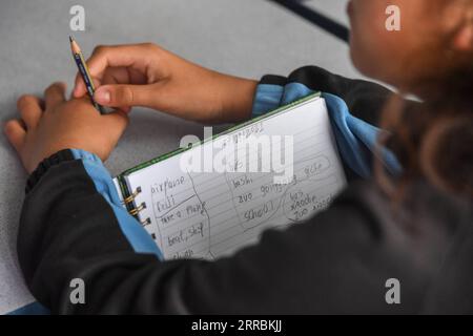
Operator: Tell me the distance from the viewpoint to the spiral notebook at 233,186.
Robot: It's 79.3 cm away.
